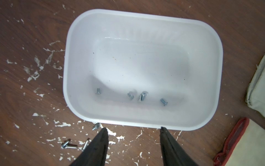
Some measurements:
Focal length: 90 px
**Question:** How long is the white storage box seen at 143,124 please (metres)? Number only.
**Answer:** 0.245

